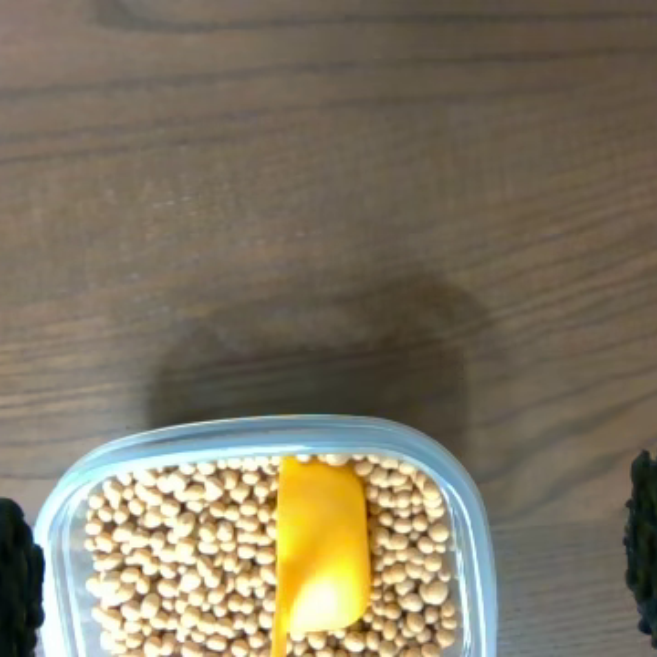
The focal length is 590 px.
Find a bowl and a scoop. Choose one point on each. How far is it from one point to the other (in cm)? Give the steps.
Bowl: at (292, 435), depth: about 20.7 cm
Scoop: at (322, 519), depth: about 21.0 cm
Gap in the image plane: about 3.2 cm
Depth gap = 21.0 - 20.7 = 0.3 cm
Distance = sqrt(gap in the image plane^2 + depth gap^2) = sqrt(3.2^2 + 0.3^2) = 3.2 cm
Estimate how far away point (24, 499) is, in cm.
28.9
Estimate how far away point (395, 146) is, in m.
0.265
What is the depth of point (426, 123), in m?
0.263
